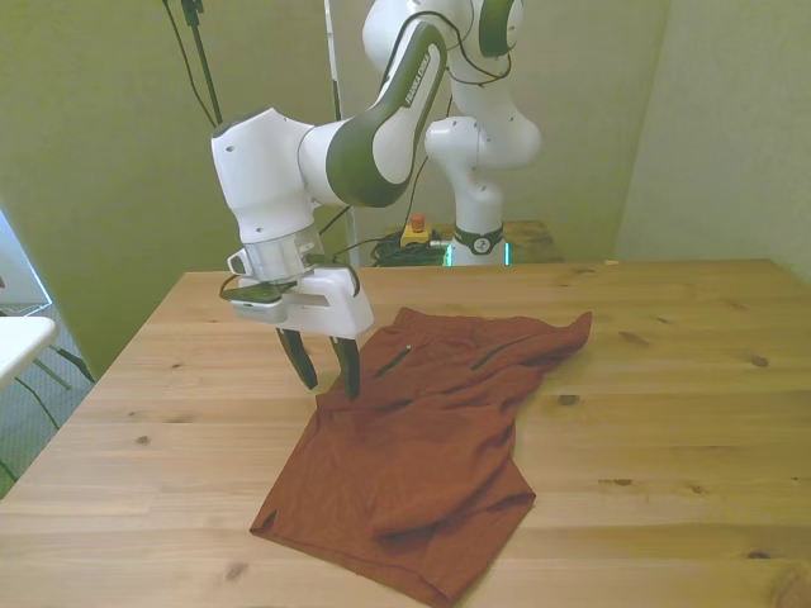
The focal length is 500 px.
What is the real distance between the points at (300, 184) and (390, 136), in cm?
11.3
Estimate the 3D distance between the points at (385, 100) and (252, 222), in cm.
19.4
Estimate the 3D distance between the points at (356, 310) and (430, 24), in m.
0.36
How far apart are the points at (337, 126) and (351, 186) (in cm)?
7.5
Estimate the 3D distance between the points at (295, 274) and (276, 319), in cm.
10.3
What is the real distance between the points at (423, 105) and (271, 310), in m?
0.31
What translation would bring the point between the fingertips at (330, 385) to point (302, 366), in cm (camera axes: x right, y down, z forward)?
-3.9, -2.4, 1.2
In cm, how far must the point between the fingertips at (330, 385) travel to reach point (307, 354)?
5.5
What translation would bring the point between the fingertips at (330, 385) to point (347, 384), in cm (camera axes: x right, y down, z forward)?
2.9, -0.9, -4.7
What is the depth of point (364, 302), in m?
0.56
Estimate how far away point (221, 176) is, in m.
0.53
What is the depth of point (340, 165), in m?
0.52
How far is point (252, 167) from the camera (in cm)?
51.3
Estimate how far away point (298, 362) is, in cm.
67.1
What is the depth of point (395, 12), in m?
0.62
